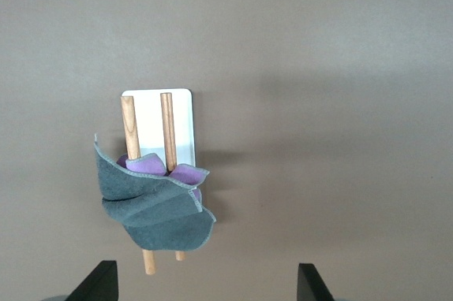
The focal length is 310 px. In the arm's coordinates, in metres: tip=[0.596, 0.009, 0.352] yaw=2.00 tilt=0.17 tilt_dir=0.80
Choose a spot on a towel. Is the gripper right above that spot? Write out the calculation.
Towel: at (156, 209)
Going straight down, the gripper lands at: (207, 149)
Offset right in the image ~ -0.066 m
Offset up in the image ~ -0.045 m
Image right, in the arm's axes = (cos(yaw), sin(yaw)) = (cos(2.00), sin(2.00)) = (-0.416, 0.909)
Image up, in the arm's axes = (-sin(yaw), cos(yaw)) = (-0.909, -0.416)
Move = offset right * image right + offset up * image up = -0.066 * (-0.416, 0.909) + (-0.045) * (-0.909, -0.416) = (0.068, -0.041) m
Goal = tip + move = (0.596, 0.009) + (0.068, -0.041) = (0.664, -0.032) m
Length of the move = sqrt(0.068**2 + (-0.041)**2) = 0.079 m
Lined up (within 0.02 m)? 0.079 >= 0.02, so no
